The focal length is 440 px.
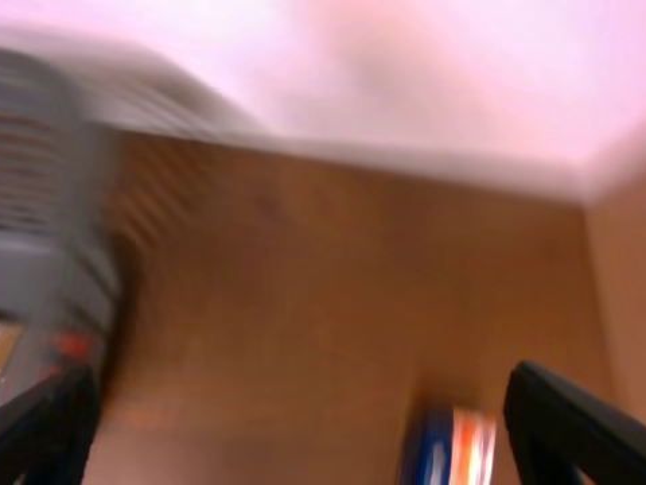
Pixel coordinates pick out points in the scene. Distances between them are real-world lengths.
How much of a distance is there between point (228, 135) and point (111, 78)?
0.503 feet

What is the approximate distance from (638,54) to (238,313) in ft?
1.61

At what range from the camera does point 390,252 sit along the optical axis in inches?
21.87

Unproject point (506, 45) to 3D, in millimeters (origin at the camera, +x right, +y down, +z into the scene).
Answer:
(179, -193, 432)

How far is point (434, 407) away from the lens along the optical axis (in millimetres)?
497

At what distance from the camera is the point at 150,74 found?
0.48 m

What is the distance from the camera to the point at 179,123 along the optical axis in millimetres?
556

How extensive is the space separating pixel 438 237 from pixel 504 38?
24.3 centimetres

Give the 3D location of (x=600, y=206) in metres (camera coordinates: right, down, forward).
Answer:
(0.378, -0.049, 0.607)

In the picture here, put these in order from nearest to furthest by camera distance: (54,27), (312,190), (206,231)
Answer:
(54,27)
(206,231)
(312,190)

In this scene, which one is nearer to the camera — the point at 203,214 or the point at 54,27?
the point at 54,27

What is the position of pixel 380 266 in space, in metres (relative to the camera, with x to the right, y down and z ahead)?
(0.070, 0.029, 0.546)

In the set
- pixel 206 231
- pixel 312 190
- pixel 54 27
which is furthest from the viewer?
pixel 312 190

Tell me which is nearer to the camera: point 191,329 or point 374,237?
point 191,329

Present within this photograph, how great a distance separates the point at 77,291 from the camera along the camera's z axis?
12.17 inches

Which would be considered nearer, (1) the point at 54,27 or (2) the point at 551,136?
(1) the point at 54,27

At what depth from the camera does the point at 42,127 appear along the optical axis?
29.4 centimetres

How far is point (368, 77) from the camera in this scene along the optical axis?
475mm

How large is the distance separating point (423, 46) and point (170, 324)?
0.39 m

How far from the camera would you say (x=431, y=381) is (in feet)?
1.66

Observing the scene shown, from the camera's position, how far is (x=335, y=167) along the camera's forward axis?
1.919ft

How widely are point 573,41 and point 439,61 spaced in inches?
4.91

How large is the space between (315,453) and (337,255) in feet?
0.73
